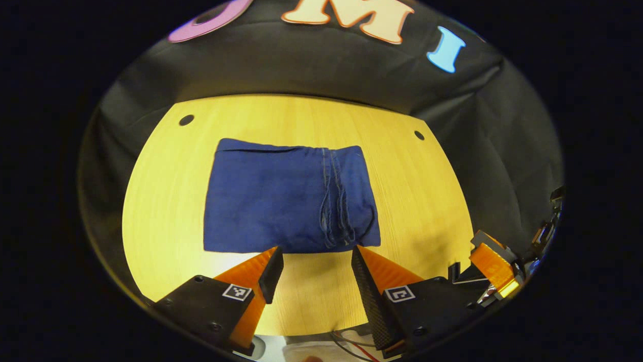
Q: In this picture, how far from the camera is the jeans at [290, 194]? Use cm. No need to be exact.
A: Approximately 29 cm.
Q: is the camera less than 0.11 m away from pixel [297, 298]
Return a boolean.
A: false
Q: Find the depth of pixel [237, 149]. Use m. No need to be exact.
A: 0.31 m from the camera.
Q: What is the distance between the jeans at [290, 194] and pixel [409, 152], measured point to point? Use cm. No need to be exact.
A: Straight line: 37 cm.
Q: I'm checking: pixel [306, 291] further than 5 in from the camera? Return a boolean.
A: true
